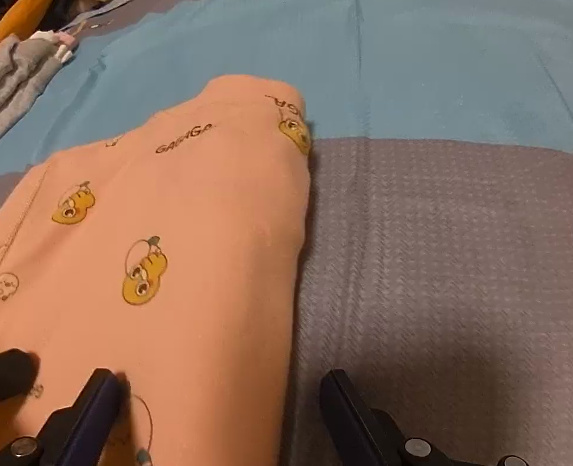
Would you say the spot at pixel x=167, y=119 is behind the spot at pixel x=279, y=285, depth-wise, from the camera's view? Yes.
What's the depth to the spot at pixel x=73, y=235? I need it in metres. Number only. 0.141
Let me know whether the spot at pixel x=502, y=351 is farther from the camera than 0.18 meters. No.
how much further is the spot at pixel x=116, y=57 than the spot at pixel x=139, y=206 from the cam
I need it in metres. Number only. 0.166
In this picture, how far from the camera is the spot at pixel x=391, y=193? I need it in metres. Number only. 0.148
